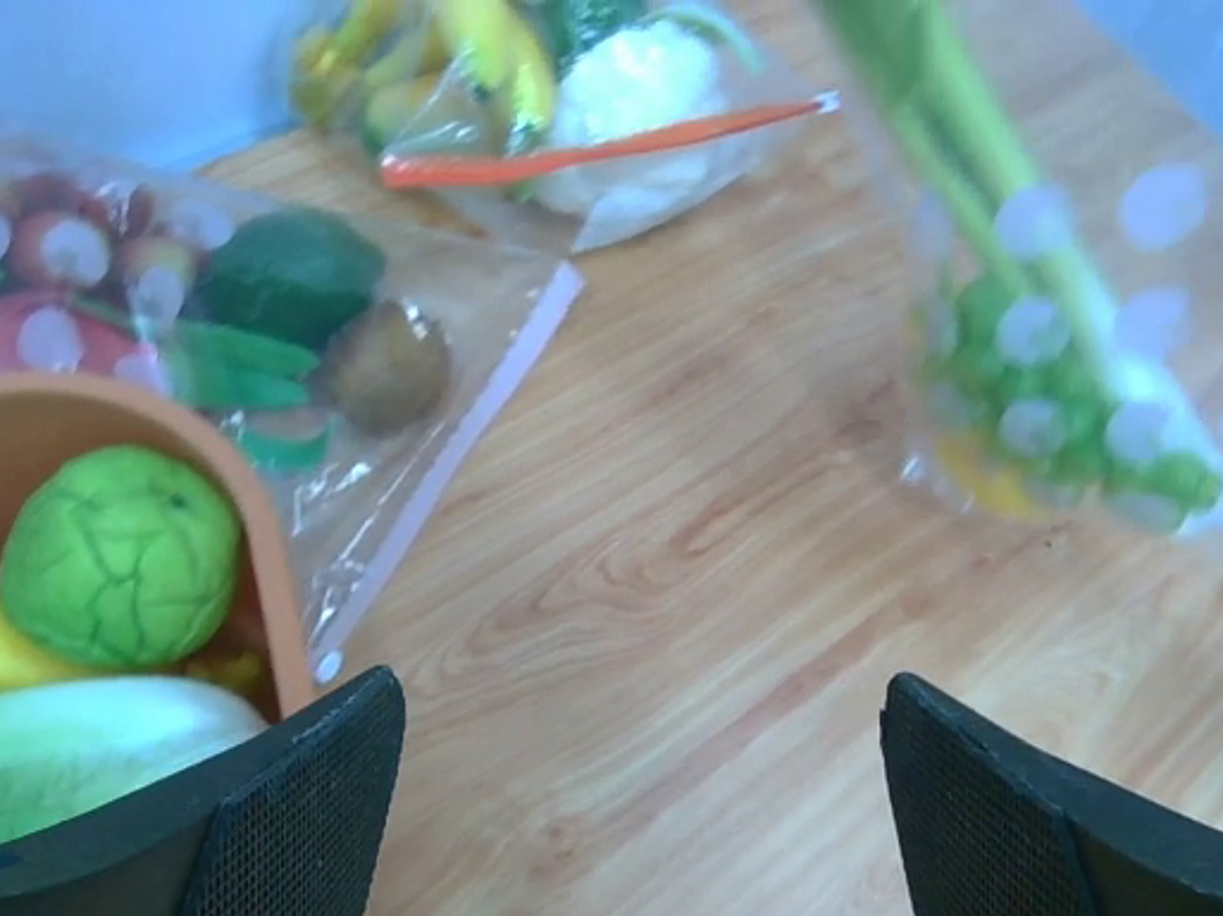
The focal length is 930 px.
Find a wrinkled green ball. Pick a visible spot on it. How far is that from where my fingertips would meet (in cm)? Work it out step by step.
Where the fingertips would meet: pixel (640, 707), depth ≈ 14.9 cm
Wrinkled green ball: pixel (120, 559), depth ≈ 26.8 cm
Forward = object depth − fingertip depth = 26.8 − 14.9 = 11.9 cm
Right of the fingertips ≈ -15.2 cm
Down from the fingertips ≈ -2.6 cm
Total distance = √(forward² + right² + down²) = √(11.9² + (-15.2)² + (-2.6)²) = 19.5 cm
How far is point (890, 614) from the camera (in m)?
0.495
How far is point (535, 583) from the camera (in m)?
0.469
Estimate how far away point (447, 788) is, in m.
0.425
